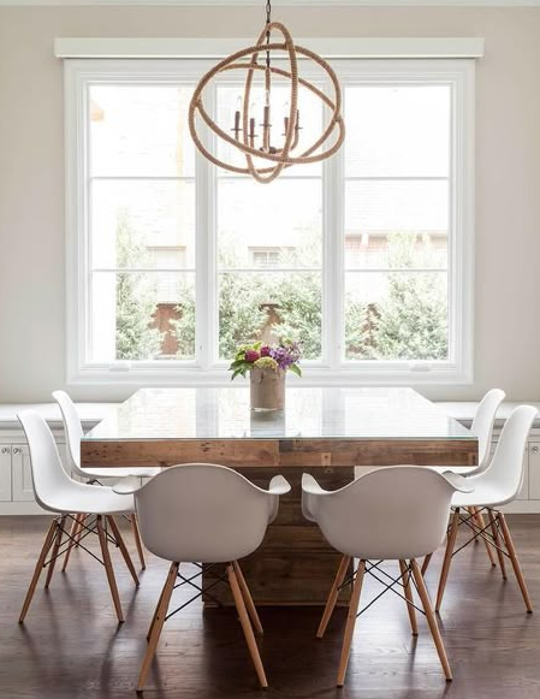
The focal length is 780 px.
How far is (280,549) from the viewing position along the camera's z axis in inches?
131

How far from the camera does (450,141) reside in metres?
5.26

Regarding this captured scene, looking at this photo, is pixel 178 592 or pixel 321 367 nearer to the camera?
pixel 178 592

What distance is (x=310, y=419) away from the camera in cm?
322

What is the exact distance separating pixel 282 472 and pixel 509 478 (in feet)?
3.25

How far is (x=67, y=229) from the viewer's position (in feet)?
17.1

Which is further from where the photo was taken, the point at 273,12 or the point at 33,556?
the point at 273,12

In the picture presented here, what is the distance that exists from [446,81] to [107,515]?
367 cm

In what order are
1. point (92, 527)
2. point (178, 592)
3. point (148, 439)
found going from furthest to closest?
1. point (92, 527)
2. point (178, 592)
3. point (148, 439)

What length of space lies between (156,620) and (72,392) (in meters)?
2.89

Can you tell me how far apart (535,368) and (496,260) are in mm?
780

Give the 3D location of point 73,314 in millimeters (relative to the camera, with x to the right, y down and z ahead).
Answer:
(-1322, -235, 5255)

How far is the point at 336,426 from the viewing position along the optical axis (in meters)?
3.01

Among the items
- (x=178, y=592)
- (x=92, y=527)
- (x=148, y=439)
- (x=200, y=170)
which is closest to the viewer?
(x=148, y=439)

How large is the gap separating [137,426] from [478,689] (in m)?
1.53

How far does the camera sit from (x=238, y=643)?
2.98 m

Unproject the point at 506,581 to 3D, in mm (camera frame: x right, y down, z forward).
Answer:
(1101, 1078, 3630)

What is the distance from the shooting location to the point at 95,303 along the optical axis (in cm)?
536

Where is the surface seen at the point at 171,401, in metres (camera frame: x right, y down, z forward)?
(-0.48, 0.25, 3.83)

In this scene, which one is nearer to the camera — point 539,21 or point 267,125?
point 267,125

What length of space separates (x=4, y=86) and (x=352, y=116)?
2330mm

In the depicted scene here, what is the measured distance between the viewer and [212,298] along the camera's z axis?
530 centimetres

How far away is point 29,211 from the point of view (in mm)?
5203
